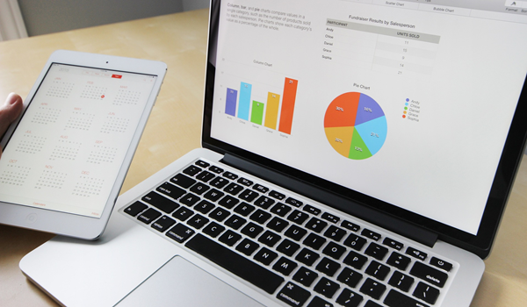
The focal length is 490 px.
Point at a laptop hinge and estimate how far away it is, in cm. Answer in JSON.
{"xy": [335, 201], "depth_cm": 47.6}
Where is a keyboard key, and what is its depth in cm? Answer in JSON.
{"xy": [235, 263], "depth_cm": 41.7}
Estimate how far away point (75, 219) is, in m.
0.444
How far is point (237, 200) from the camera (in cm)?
48.0
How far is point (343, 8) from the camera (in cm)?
44.1
